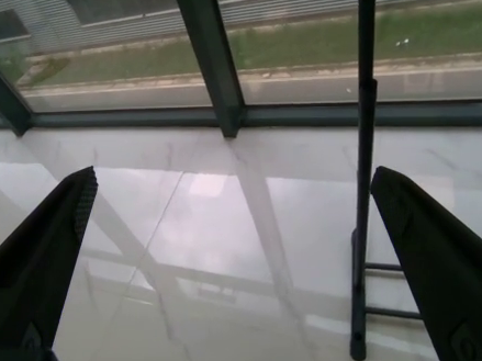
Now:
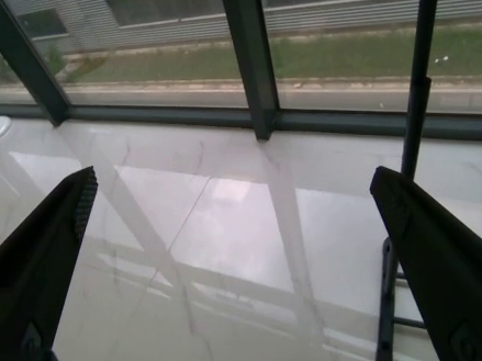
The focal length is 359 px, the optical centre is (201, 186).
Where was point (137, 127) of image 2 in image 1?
[104, 131]
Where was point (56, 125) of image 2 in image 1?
[19, 135]
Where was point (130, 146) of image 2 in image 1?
[97, 151]
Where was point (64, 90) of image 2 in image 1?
[24, 97]
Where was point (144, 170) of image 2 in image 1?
[114, 175]
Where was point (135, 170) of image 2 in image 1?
[105, 176]
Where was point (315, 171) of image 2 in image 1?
[285, 164]
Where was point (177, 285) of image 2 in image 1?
[154, 291]
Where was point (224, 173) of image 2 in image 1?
[195, 173]
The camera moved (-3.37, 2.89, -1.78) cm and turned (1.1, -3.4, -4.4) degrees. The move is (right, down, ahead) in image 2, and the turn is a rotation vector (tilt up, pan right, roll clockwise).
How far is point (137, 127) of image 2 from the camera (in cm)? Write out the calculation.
Same point in image 1: (104, 131)
Lens distortion: small
Without the rotation = (104, 131) rotated by (-1.1, 3.4, 4.4) degrees = (131, 132)
Disparity in x = 131 - 137 = -6 px, too small to triangulate
Estimated depth ≈ 204.1 cm
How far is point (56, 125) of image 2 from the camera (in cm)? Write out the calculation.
Same point in image 1: (19, 135)
Lens distortion: small
Without the rotation = (19, 135) rotated by (-1.1, 3.4, 4.4) degrees = (49, 131)
Disparity in x = 49 - 56 = -7 px, too small to triangulate
Estimated depth ≈ 233.6 cm
